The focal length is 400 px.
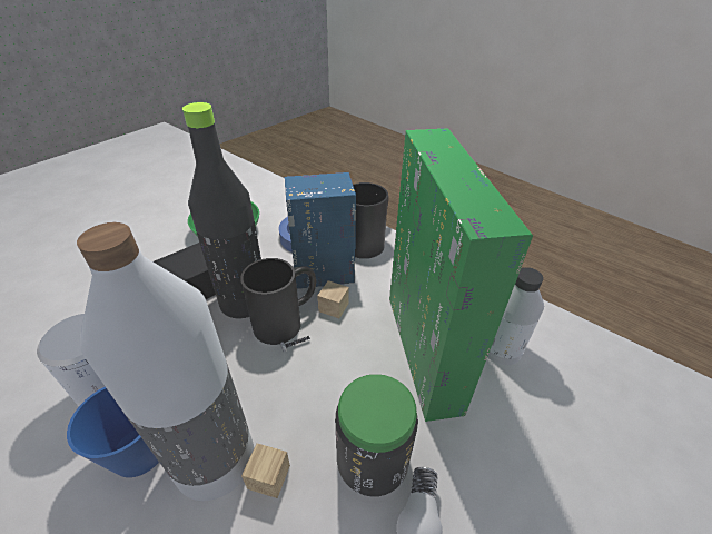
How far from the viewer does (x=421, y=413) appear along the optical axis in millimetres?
498

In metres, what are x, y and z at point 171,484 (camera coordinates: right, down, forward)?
(-0.197, 0.233, 0.433)

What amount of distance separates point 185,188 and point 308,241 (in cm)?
44.3

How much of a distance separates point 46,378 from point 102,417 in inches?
6.19

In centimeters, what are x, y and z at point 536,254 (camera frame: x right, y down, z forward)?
(99.4, -7.0, 222.5)

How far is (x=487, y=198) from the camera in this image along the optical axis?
352mm

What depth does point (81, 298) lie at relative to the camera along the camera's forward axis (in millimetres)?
637

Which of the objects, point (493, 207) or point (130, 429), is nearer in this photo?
point (493, 207)

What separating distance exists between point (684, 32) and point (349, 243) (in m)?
2.299

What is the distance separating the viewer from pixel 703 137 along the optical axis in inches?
80.48

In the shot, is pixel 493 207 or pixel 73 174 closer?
pixel 493 207

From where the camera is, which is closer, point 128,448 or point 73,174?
point 128,448

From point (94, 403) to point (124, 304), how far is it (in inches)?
9.63

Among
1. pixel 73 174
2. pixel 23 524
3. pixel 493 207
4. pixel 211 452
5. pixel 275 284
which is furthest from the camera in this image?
pixel 73 174

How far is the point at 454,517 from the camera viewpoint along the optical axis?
0.413m

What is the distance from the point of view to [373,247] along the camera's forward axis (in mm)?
706

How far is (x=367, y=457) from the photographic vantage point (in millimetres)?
363

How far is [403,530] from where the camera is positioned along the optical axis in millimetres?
374

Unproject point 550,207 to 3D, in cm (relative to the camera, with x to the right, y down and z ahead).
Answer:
(123.8, -38.0, 258.1)

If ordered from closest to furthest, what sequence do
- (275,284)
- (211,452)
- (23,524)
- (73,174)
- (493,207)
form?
(493,207)
(211,452)
(23,524)
(275,284)
(73,174)

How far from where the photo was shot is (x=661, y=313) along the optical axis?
190.6 centimetres

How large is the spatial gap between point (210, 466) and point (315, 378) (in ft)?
0.587

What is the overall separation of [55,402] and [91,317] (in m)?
0.340
